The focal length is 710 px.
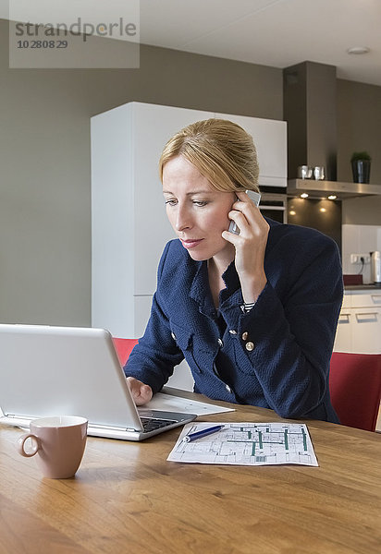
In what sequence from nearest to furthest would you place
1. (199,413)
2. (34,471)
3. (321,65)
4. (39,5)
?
(34,471), (199,413), (39,5), (321,65)

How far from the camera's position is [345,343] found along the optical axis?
16.1ft

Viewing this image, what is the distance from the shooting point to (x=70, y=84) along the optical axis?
15.0 ft

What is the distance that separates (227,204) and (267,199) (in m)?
3.21

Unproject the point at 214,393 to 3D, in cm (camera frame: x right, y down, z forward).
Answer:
(6, 29, 177)

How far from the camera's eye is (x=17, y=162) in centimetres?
437

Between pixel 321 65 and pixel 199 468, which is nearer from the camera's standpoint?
pixel 199 468

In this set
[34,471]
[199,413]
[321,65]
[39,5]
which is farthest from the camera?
[321,65]

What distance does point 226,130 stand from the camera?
1701 mm

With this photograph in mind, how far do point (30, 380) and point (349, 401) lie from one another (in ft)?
2.69

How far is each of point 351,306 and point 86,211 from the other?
6.38 feet

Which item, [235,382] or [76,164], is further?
[76,164]

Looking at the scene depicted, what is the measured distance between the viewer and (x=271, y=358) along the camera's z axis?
1514mm

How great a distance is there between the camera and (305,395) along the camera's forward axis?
1490 mm

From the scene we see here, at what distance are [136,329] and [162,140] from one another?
1152 millimetres

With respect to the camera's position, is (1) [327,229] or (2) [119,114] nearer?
(2) [119,114]

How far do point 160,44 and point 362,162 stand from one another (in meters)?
1.84

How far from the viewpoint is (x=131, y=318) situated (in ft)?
13.8

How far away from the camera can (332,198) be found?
5625mm

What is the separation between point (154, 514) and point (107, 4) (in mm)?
3747

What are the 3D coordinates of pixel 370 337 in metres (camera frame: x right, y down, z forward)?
(1.29, 0.43, 5.06)

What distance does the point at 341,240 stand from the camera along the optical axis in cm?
571

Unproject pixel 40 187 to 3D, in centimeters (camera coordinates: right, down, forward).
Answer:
(-95, -56, 445)
